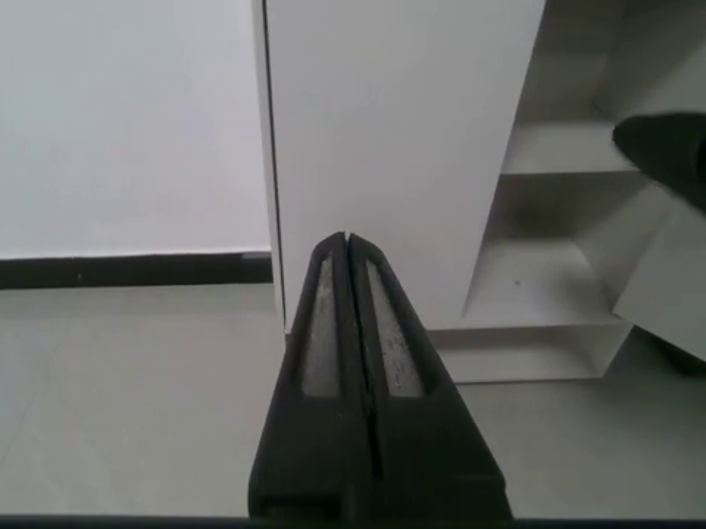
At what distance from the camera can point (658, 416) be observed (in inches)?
26.10

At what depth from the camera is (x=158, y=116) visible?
613 millimetres

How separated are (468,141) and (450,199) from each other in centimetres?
5.9

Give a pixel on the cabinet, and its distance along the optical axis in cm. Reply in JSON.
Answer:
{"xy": [397, 147], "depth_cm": 43.5}

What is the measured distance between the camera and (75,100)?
0.59 meters

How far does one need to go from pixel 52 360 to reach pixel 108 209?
232 mm

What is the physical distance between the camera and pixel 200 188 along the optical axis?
679mm

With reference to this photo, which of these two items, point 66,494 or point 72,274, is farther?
point 72,274

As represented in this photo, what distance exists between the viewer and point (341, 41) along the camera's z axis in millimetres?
373

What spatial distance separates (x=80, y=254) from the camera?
715mm

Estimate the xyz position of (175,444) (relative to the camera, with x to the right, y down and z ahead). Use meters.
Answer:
(-0.220, 0.224, 0.577)

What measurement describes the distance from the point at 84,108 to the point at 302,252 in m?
0.37

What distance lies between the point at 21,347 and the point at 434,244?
0.61 m

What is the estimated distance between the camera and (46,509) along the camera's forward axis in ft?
1.65

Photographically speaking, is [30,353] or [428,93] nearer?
[428,93]

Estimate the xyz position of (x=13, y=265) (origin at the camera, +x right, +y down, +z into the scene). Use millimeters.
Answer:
(-529, 1, 703)

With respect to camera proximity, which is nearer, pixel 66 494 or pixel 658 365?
pixel 66 494

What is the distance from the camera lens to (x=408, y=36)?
379mm
